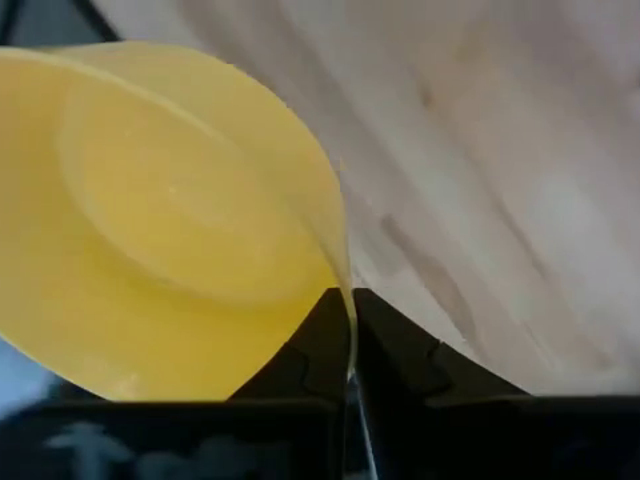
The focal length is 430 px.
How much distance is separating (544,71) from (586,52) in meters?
0.02

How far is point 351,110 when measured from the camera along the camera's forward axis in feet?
1.04

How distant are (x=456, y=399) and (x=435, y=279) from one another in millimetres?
298

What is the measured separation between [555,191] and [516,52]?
0.09 meters

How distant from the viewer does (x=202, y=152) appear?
0.13 m

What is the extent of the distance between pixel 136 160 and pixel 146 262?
39 mm

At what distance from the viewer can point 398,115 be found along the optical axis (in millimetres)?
304

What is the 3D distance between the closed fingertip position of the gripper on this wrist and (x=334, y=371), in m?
0.04

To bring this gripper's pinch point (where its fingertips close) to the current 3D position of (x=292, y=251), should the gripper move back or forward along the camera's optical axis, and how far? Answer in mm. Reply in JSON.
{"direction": "forward", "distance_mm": 28}

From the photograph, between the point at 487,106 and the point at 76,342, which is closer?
the point at 76,342

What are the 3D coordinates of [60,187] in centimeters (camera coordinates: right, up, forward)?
(-8.3, 1.7, 13.8)

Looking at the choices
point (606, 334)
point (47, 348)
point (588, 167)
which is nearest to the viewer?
point (47, 348)

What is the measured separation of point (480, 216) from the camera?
1.015ft

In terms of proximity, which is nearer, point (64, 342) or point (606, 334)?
point (64, 342)

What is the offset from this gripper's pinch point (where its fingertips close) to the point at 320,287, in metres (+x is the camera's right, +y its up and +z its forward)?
(-0.010, 0.003, 0.026)

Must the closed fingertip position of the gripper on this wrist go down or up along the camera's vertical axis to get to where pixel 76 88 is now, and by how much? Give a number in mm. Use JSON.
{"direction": "up", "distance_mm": 60}

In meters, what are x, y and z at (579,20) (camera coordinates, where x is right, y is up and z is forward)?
(0.142, 0.120, 0.236)

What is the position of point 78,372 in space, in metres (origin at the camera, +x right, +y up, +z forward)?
(-0.080, -0.044, 0.142)

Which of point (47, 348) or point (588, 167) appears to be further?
point (588, 167)

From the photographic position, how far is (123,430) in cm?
3.5

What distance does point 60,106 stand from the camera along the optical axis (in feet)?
0.39

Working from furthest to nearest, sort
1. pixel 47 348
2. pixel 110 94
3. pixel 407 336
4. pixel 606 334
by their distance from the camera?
pixel 606 334, pixel 47 348, pixel 110 94, pixel 407 336

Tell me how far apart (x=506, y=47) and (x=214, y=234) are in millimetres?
216

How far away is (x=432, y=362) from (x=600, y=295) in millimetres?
286

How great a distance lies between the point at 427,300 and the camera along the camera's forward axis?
1.181ft

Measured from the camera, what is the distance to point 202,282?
15.5 cm

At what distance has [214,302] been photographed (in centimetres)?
15.6
